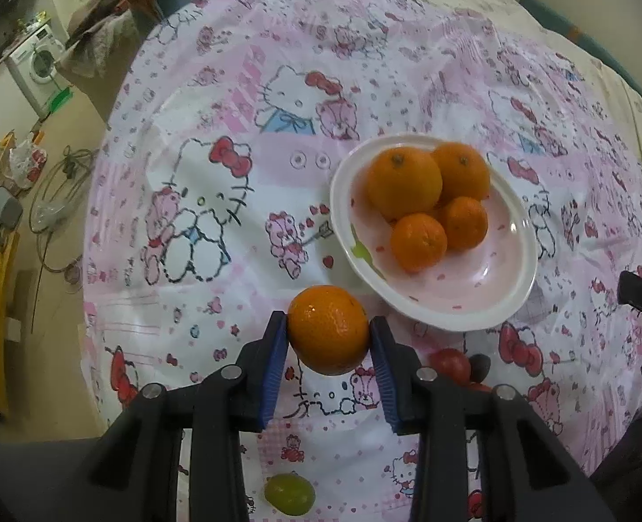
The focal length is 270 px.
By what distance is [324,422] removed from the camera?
0.156 meters

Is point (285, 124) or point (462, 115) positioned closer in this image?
point (285, 124)

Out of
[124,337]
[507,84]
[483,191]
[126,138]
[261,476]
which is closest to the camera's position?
[261,476]

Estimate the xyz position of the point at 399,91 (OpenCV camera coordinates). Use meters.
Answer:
(0.092, -0.200, 0.268)

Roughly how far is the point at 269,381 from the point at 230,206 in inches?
6.05

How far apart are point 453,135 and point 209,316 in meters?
0.308

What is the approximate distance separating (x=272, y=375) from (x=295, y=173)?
0.580 feet

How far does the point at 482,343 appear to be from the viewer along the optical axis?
0.186 meters

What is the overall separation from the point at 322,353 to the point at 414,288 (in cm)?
11.5

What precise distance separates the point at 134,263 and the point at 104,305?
0.197 ft

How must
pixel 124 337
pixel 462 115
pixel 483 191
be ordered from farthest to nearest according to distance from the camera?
pixel 462 115 > pixel 483 191 > pixel 124 337

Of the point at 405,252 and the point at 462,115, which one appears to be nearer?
the point at 405,252

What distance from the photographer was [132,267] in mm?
186

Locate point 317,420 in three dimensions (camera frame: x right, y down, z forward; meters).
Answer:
(-0.003, 0.104, 0.156)

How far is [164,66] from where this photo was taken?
0.243 m

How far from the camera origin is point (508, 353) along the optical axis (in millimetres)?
180

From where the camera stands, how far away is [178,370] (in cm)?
15.3

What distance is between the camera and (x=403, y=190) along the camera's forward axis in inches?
7.47

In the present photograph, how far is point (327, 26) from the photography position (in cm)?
29.2

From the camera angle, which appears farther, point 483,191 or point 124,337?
point 483,191

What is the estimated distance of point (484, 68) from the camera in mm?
324

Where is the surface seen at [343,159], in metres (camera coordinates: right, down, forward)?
(0.019, -0.087, 0.221)

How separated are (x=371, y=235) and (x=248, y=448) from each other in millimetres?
183
